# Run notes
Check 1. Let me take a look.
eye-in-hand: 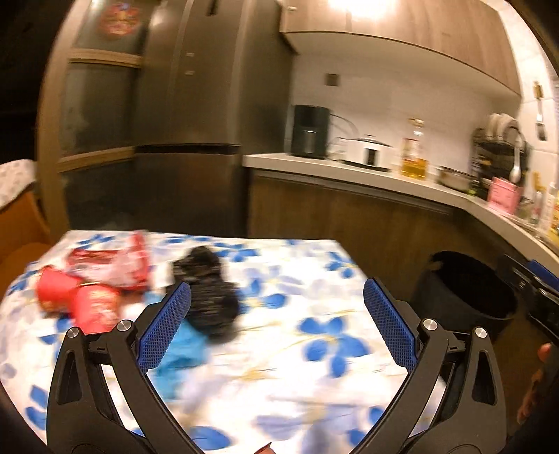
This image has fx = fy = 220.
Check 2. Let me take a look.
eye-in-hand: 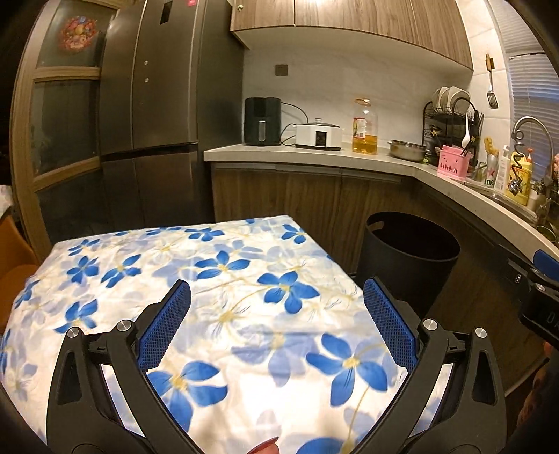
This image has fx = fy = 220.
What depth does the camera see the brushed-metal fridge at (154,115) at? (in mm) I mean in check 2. The brushed-metal fridge at (154,115) sits about 758 mm away.
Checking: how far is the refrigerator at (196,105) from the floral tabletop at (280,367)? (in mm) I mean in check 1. Roughly 928 mm in a straight line.
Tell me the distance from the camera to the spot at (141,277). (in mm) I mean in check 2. Maybe 318 mm.
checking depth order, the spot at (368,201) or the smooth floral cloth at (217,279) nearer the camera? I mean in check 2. The smooth floral cloth at (217,279).
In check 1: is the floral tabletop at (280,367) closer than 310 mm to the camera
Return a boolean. true
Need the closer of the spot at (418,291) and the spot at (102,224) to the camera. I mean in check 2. Going with the spot at (418,291).
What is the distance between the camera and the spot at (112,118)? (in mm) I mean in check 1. I'd say 854 mm.
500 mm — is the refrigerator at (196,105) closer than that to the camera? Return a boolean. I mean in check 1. false
